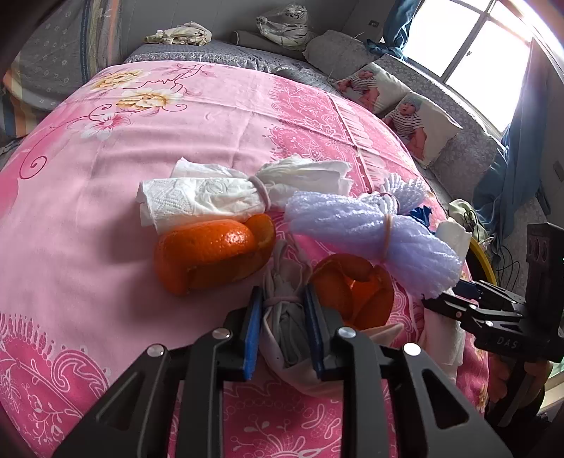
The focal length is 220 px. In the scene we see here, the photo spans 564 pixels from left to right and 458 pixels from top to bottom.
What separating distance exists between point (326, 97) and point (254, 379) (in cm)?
47.8

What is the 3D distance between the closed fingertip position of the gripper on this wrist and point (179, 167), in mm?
114

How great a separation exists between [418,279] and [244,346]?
0.380 ft

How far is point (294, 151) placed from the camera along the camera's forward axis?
230 mm

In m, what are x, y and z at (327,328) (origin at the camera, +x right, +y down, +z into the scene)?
(0.019, 0.037, 0.084)

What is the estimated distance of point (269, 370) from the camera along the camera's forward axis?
106 millimetres

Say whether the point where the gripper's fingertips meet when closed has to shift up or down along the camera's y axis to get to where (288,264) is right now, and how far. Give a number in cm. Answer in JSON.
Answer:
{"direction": "up", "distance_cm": 2.0}

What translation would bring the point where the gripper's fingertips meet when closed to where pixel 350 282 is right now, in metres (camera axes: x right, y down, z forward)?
(0.044, -0.008, 0.002)

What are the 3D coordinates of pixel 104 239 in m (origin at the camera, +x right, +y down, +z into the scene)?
(-0.119, 0.000, 0.109)

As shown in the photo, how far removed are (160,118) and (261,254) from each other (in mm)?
202

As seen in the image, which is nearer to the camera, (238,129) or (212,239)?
(212,239)

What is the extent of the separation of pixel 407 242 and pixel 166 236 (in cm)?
13.9

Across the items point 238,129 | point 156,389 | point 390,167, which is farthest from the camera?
point 390,167

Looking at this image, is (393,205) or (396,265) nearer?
(396,265)

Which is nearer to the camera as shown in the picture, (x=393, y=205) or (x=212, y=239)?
(x=212, y=239)

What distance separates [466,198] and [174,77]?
130.4cm

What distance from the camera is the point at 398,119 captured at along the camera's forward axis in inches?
36.42

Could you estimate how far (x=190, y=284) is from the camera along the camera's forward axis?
101 mm

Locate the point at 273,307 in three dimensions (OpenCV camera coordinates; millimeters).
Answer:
(-5, 35, 109)

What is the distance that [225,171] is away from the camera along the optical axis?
0.15 meters

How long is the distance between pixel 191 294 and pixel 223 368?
2.46 inches

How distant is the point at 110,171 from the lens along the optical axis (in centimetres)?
13.7

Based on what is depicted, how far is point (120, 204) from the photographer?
0.413ft

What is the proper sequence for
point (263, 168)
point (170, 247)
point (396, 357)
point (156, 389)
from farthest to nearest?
1. point (263, 168)
2. point (170, 247)
3. point (396, 357)
4. point (156, 389)

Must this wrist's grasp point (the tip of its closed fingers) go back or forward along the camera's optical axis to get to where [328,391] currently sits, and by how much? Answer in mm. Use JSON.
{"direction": "back", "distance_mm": 44}

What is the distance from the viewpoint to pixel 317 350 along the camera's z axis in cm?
7.3

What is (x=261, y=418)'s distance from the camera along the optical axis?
3.42 inches
